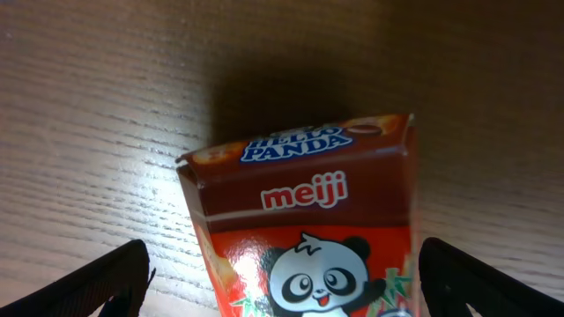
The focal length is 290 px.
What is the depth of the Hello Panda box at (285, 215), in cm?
8.8
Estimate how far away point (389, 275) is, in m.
0.09
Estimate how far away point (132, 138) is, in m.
0.12
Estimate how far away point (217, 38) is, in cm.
10.7
